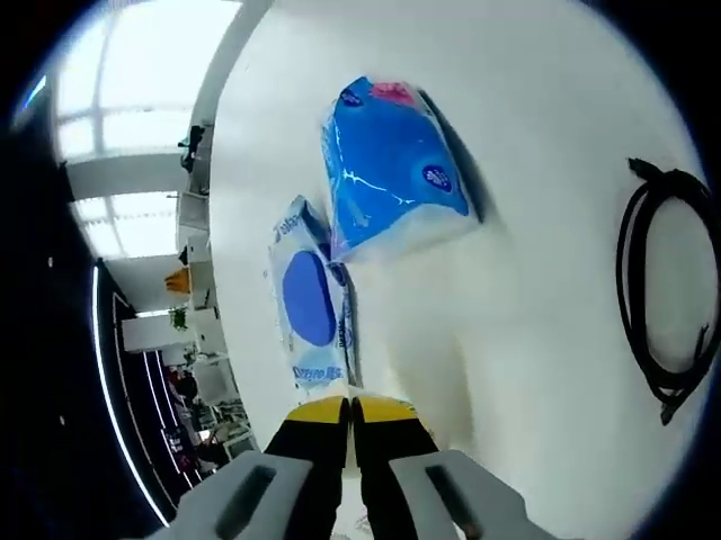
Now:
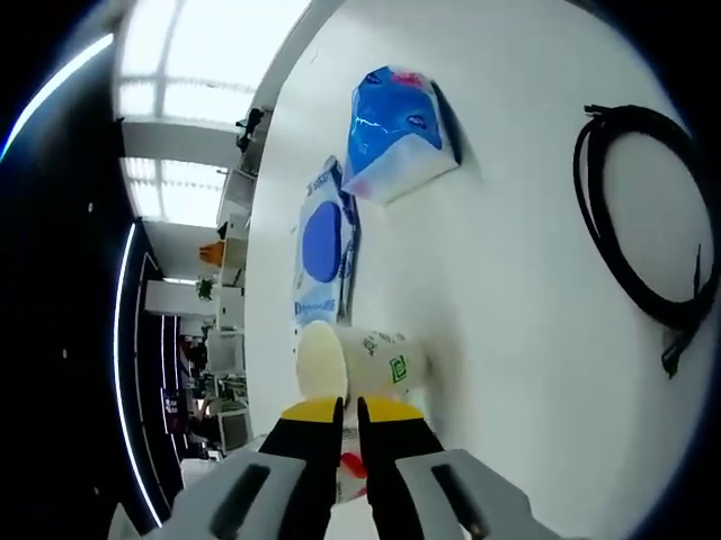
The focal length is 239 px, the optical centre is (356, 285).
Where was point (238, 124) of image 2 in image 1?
[180, 144]
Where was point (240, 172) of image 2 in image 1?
[190, 194]
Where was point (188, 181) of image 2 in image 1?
[140, 212]
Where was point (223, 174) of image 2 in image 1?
[174, 199]
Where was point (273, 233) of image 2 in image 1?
[240, 271]
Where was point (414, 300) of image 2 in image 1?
[435, 374]
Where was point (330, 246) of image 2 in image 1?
[320, 308]
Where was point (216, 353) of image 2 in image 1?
[206, 384]
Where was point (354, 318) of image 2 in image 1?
[366, 383]
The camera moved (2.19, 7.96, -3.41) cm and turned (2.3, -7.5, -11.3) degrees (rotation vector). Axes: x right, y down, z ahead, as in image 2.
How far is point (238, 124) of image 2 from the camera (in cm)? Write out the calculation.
Match in image 1: (180, 144)
Lens distortion: too large to triangulate
Estimated depth ≈ 217.8 cm
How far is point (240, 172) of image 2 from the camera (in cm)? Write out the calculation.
Match in image 1: (190, 194)
Lens distortion: too large to triangulate
Estimated depth ≈ 254.1 cm
